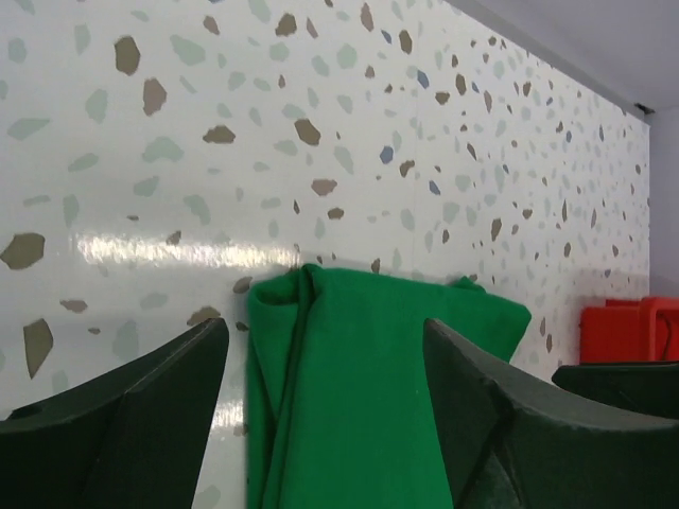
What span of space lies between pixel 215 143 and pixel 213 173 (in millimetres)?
18

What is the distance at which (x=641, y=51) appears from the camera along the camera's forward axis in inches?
19.71

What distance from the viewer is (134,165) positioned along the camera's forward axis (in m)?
0.217

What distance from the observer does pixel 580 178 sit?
0.504m

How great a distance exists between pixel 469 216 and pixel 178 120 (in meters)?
0.256

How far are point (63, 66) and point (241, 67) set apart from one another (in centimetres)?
9.4

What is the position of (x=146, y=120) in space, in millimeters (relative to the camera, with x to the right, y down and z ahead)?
(-108, -74, 221)

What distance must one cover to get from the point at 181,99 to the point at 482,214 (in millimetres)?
275

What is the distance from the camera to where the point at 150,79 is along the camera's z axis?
0.222 m

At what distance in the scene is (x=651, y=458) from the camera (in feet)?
0.144

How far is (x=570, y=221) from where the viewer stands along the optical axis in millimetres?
487

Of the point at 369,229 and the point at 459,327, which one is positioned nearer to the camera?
the point at 369,229

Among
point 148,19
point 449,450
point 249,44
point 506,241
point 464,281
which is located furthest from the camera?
point 506,241

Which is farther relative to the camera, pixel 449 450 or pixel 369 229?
pixel 369 229

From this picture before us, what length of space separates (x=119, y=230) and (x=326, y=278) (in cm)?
11.5

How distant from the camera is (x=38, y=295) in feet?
0.632

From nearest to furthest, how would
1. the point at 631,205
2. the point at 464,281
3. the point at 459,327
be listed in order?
1. the point at 459,327
2. the point at 464,281
3. the point at 631,205

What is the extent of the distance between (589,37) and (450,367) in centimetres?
52.3

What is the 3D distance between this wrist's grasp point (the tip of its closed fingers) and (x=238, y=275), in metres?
0.117

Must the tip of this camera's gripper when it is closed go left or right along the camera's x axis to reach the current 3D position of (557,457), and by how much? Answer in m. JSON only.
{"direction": "right", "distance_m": 0.037}

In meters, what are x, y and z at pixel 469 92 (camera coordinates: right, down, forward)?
(0.114, -0.153, 0.380)

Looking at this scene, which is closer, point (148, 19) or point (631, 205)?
point (148, 19)

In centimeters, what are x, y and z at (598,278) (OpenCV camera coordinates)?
(32.5, 2.6, 52.7)

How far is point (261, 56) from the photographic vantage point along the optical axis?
10.25 inches

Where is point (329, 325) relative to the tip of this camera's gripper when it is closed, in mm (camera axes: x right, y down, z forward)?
(-2, 18, 112)

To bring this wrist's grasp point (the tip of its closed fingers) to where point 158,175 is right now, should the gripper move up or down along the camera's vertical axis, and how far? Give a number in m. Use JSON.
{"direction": "up", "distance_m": 0.069}

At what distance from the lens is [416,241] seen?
337 millimetres
